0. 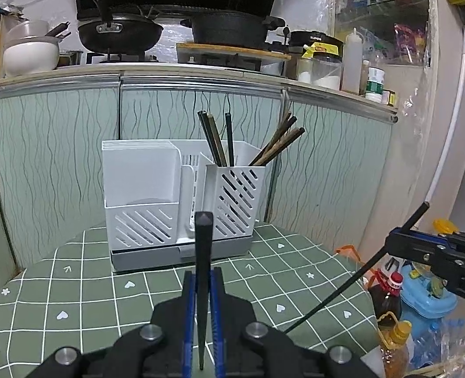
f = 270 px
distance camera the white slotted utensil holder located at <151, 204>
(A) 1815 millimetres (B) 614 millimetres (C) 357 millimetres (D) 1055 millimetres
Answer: C
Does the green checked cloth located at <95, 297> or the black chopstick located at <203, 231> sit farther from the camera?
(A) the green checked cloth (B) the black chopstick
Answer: A
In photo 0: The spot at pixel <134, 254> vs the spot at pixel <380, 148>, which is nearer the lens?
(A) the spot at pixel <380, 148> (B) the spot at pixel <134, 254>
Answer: B
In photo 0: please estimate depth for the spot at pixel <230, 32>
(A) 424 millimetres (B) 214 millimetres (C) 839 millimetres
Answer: C
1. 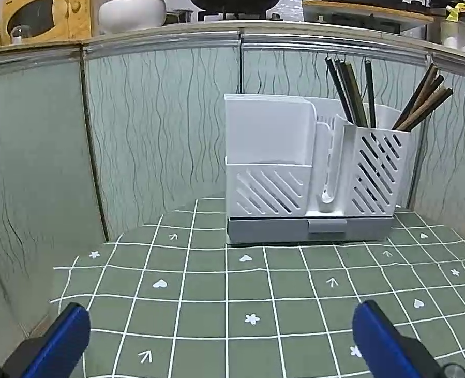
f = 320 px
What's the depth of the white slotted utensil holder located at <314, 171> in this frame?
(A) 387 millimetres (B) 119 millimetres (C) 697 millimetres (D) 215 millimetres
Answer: A
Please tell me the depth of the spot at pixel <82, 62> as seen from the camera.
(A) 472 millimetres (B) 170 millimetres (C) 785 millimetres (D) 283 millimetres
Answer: C
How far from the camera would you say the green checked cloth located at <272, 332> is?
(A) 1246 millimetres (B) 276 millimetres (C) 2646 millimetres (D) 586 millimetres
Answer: B
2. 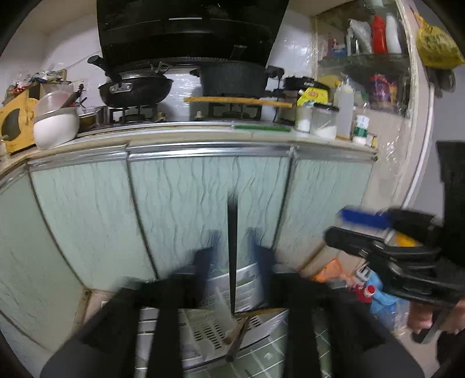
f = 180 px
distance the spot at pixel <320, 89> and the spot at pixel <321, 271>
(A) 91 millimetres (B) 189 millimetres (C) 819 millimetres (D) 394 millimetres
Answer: C
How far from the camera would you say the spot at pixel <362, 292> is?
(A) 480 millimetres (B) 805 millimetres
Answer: A
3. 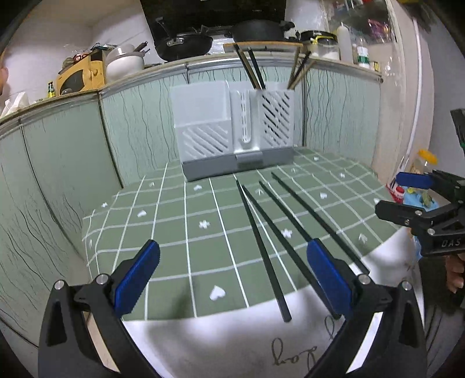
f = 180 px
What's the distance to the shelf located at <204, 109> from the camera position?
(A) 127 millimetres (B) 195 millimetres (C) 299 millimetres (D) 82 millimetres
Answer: C
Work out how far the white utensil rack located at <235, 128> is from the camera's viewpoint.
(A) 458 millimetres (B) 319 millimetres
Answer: B
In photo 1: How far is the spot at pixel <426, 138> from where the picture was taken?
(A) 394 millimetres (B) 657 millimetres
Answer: B
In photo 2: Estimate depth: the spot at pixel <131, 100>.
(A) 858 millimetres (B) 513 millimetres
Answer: B
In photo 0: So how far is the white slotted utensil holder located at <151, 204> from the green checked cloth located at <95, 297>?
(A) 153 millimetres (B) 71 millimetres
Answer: A
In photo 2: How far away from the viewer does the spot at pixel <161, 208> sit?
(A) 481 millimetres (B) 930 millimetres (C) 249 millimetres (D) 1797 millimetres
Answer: A
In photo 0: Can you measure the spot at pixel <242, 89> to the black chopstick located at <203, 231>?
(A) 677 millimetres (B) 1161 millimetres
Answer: A
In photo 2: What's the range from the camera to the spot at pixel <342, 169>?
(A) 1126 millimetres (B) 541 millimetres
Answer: B
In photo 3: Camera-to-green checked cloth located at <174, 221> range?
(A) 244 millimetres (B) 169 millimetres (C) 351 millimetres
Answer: A
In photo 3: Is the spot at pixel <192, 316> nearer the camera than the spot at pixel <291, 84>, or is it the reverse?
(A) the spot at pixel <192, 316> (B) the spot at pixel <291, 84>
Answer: A
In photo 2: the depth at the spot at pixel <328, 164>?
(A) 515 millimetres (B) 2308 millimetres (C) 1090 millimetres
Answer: A
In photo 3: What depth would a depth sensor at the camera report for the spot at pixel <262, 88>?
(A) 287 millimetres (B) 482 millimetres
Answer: A
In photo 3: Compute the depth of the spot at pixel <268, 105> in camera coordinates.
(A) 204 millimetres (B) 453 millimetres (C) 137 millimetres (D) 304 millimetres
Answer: D
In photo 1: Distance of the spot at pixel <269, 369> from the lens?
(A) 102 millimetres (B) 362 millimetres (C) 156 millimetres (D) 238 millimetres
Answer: D
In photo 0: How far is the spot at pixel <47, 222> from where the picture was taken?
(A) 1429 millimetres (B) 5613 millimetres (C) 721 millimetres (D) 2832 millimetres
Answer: C
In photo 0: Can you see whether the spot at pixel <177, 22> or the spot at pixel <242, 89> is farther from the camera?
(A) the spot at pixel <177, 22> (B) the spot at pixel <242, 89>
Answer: A
